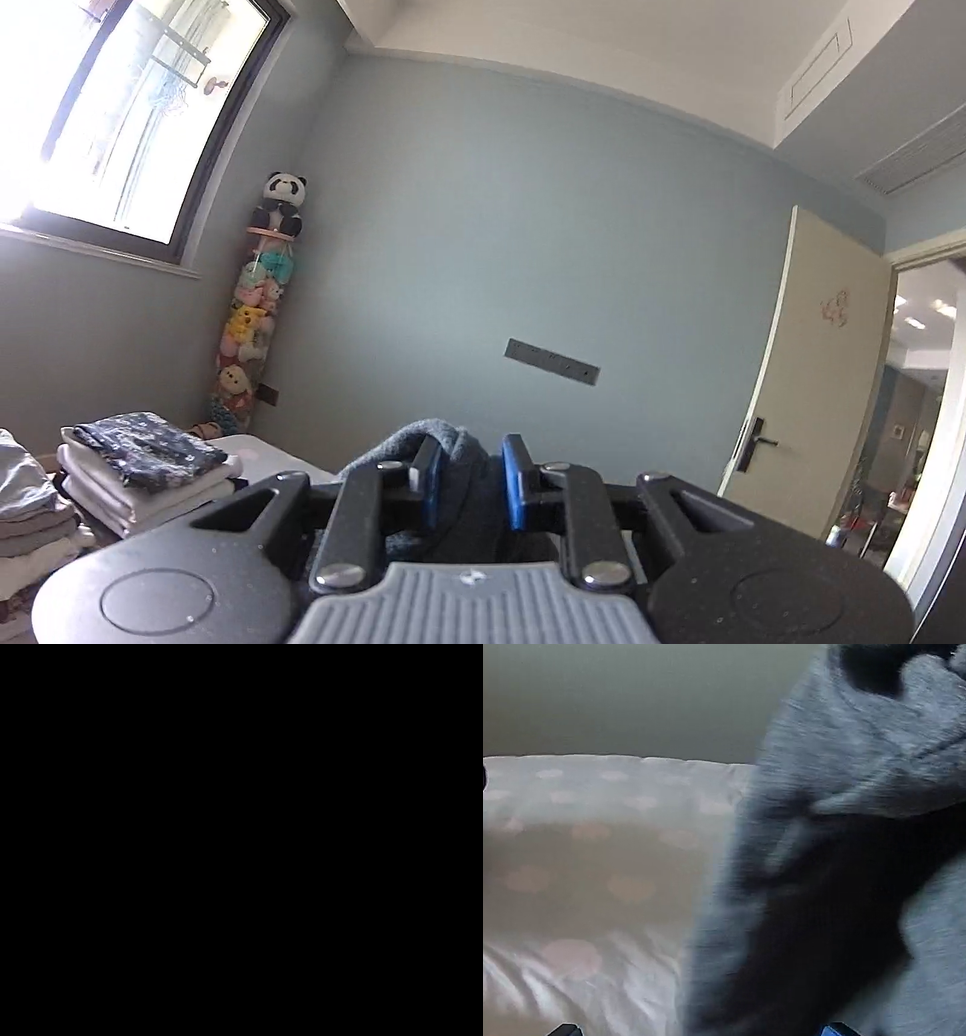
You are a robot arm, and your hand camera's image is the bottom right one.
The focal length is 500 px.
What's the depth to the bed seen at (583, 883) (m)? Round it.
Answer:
0.7 m
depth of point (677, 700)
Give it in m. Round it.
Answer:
2.0 m
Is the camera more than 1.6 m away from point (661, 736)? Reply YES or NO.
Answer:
YES
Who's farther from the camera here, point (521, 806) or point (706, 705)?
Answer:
Point (706, 705)
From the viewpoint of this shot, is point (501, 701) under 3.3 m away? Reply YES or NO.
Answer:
YES
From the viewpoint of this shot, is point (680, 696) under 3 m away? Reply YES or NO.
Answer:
YES
